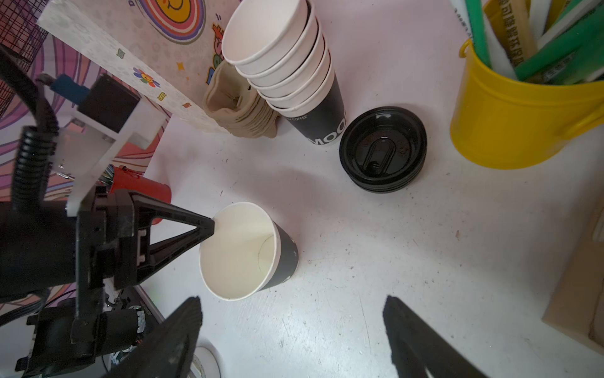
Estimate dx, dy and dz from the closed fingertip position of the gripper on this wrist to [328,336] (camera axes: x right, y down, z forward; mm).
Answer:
(43, 113, 154)

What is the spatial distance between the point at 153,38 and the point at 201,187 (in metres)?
0.246

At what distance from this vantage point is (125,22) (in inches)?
10.78

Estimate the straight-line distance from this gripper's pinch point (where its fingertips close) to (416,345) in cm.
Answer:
4.8

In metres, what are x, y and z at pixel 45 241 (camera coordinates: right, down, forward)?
(-0.162, 0.032, 0.139)

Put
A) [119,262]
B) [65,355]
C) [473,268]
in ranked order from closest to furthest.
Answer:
1. [119,262]
2. [473,268]
3. [65,355]

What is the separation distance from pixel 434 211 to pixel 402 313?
19.1 centimetres

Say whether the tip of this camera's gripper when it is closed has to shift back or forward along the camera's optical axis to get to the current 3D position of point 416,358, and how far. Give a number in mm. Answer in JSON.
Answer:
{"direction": "back", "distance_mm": 18}

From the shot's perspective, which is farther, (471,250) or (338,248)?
(338,248)

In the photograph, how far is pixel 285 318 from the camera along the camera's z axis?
281 mm

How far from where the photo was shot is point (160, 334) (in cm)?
7.1

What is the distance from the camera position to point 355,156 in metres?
0.263

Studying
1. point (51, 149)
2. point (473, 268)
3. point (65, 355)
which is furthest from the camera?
point (65, 355)

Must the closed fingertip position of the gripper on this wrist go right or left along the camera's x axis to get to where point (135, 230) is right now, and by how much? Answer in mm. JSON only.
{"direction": "left", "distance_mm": 120}

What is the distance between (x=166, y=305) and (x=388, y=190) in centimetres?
43.0

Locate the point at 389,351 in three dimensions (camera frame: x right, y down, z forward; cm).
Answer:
(10.1, 15.7, 21.8)

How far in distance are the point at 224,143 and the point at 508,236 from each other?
454 mm

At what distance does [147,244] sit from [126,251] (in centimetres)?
1.8

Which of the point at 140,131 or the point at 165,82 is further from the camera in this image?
the point at 165,82

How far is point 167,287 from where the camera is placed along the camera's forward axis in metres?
0.410

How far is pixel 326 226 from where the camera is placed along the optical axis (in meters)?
0.291

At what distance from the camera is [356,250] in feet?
0.861

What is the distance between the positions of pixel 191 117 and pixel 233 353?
402 mm

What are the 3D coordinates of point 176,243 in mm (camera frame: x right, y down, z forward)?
(-112, 50, 206)

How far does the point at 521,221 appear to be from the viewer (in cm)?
20.0

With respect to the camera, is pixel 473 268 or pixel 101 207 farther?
pixel 473 268

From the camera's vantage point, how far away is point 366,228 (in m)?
0.265
